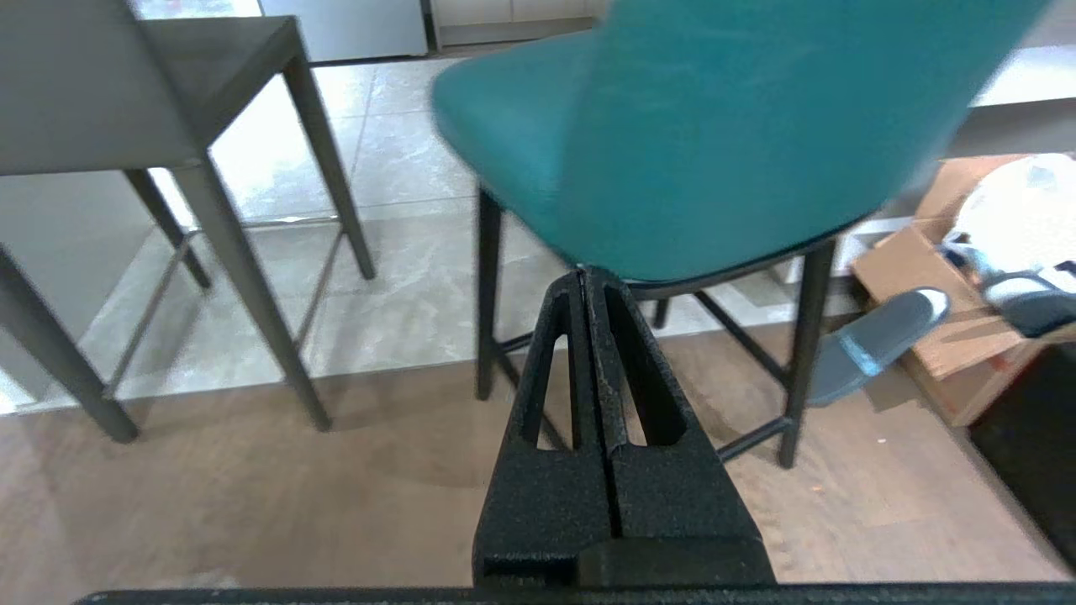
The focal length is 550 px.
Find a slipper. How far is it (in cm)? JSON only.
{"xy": [872, 341], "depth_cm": 94.3}
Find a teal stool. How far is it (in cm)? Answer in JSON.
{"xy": [693, 135], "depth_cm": 31.8}
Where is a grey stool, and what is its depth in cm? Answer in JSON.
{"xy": [124, 93], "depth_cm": 55.7}
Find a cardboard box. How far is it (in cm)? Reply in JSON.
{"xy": [969, 358], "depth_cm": 85.3}
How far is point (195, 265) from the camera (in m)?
1.246
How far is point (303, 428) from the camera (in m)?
1.003
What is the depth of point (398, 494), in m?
0.911
